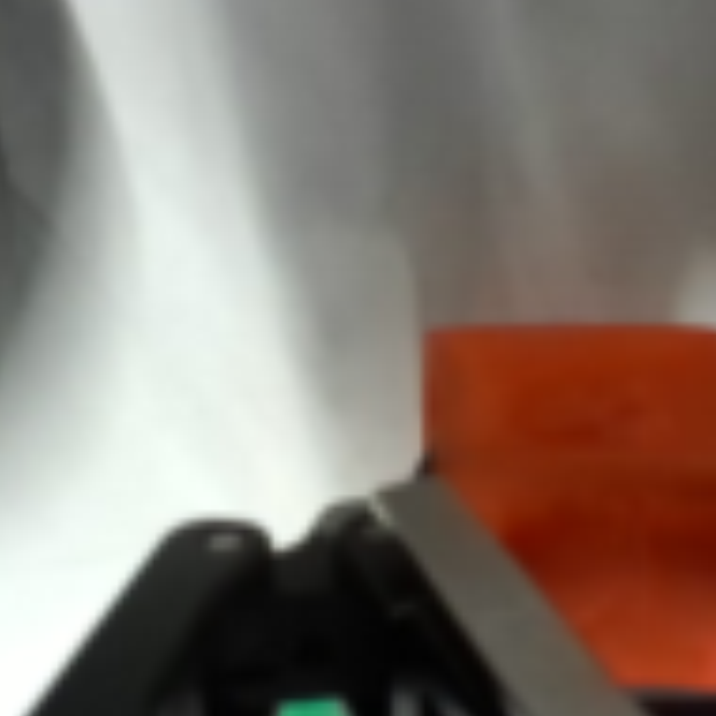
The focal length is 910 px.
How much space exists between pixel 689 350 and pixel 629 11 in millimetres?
75

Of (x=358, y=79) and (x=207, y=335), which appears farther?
(x=207, y=335)

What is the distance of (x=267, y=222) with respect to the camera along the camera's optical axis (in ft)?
0.657

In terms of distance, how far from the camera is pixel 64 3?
190 mm

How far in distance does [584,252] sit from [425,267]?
3.5cm

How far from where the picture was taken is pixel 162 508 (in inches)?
8.89

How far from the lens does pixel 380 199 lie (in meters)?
0.196

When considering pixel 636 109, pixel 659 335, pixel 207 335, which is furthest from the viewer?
pixel 207 335

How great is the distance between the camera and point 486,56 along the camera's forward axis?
18.4 cm

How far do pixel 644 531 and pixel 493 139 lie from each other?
0.101m

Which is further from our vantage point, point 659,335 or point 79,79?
point 79,79

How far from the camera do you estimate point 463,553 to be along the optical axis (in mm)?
97

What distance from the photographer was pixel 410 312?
8.02 inches

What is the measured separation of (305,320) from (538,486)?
10.1 cm

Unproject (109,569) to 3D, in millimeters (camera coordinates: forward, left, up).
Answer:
(233, 62, -53)

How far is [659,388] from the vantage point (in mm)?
135

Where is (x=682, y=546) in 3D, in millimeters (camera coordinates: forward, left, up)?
(116, -42, -24)

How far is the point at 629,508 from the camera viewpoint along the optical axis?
11.5 cm

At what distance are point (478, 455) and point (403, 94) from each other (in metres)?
0.097

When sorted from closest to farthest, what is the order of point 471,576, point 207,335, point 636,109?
point 471,576, point 636,109, point 207,335

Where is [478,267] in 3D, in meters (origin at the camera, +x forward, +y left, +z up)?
(0.199, -0.027, 0.020)

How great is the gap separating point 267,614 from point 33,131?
134mm

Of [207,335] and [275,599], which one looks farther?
[207,335]
